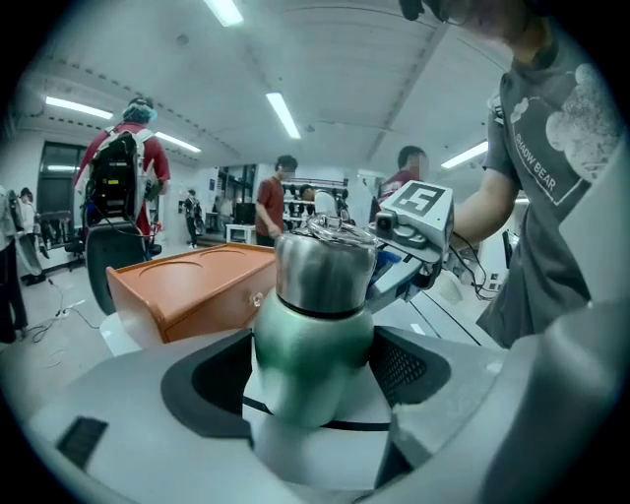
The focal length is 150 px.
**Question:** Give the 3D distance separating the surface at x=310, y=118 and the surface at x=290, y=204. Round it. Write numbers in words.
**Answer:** six feet

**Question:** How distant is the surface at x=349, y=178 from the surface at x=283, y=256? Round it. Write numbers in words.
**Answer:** fifteen feet

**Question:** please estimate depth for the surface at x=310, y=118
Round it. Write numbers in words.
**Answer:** seven feet

